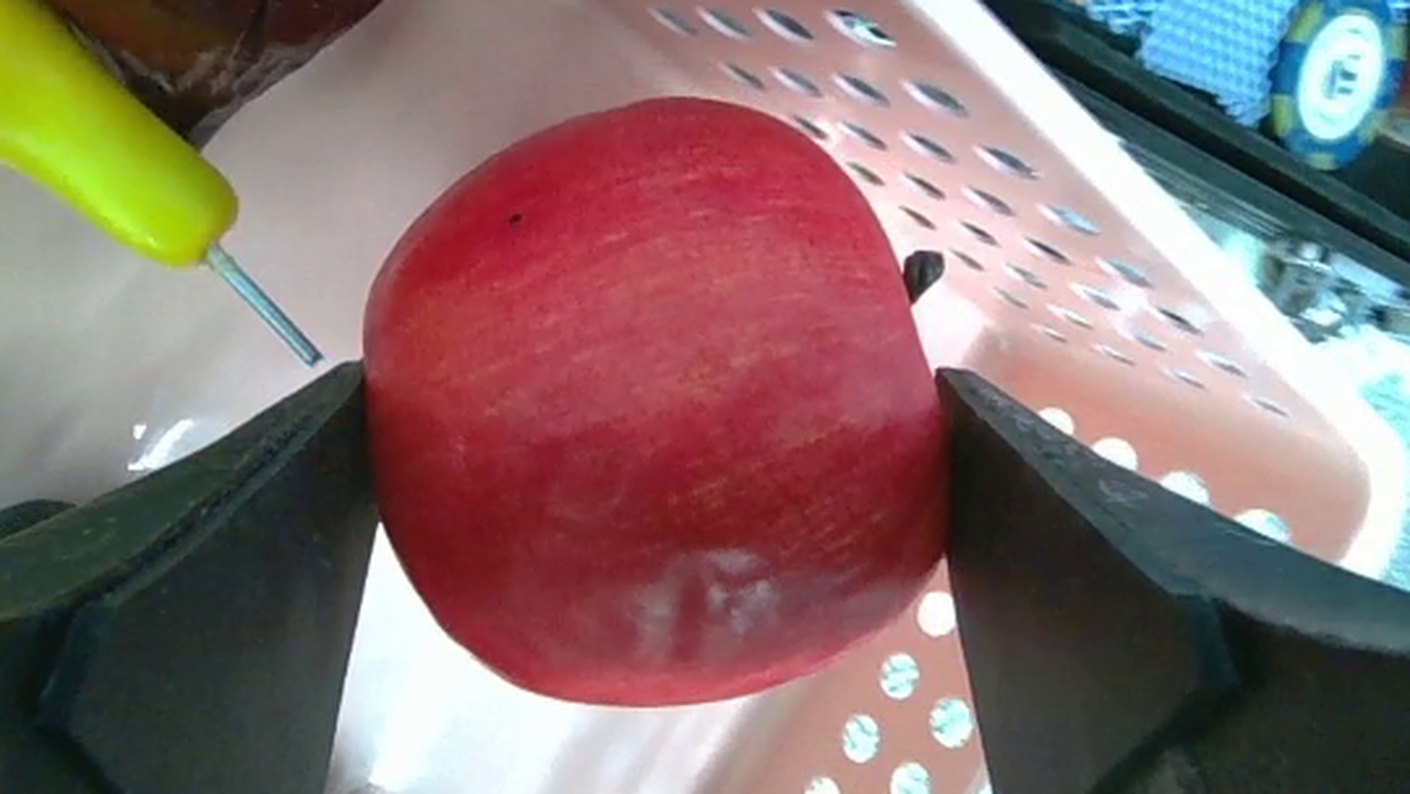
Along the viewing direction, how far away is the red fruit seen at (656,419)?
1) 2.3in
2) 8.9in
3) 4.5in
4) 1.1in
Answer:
3
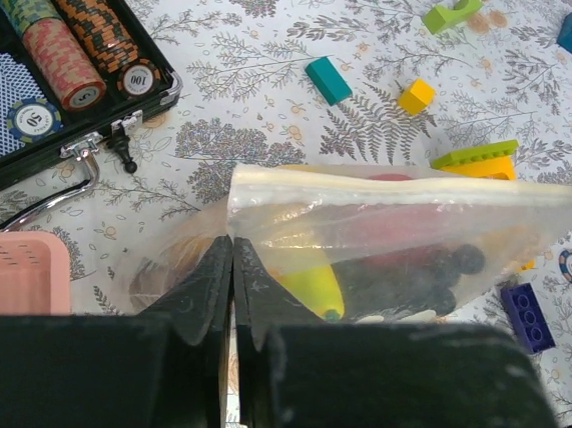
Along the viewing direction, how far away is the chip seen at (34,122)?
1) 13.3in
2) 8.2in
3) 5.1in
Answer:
1
